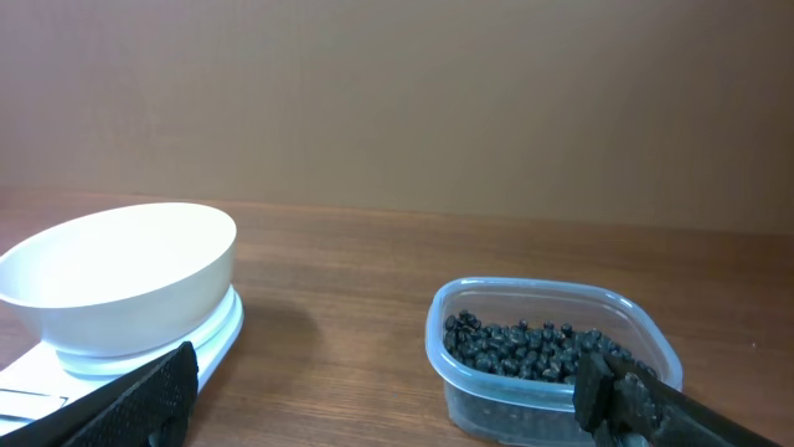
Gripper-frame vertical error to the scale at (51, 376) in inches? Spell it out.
Down six inches

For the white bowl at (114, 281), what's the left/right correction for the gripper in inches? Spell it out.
Left ten inches

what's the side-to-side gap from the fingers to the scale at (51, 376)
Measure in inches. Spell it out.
Left ten inches

